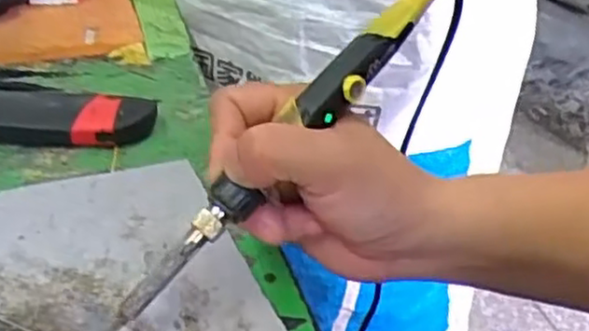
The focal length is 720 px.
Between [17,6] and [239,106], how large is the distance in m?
0.326

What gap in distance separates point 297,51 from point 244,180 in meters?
0.278

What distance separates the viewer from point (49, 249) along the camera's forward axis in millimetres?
326

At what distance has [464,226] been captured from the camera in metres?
0.307

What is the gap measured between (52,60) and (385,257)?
304 mm

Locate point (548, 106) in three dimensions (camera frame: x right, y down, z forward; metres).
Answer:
(0.646, -0.150, 1.836)

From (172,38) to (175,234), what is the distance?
22.7cm

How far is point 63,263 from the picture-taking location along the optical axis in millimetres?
319

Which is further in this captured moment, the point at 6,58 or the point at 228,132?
the point at 6,58

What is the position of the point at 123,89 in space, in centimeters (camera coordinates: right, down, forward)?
(-11.5, -5.1, 48.3)

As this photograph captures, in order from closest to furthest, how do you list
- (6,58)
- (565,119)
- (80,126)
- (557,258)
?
1. (557,258)
2. (80,126)
3. (6,58)
4. (565,119)

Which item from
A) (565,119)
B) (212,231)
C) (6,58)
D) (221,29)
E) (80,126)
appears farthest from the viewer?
(565,119)

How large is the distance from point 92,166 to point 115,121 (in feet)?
0.093

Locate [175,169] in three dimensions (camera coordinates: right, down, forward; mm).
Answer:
(-65, 2, 388)

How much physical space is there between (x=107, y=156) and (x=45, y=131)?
0.038 meters

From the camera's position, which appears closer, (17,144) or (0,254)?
(0,254)

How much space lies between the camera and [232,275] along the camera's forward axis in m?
0.321

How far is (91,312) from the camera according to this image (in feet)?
0.969

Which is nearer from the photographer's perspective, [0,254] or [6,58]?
[0,254]

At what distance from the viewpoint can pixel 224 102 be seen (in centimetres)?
30.7

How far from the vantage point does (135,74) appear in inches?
19.54

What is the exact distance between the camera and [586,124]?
1.782 m

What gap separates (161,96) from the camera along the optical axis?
46.9 cm
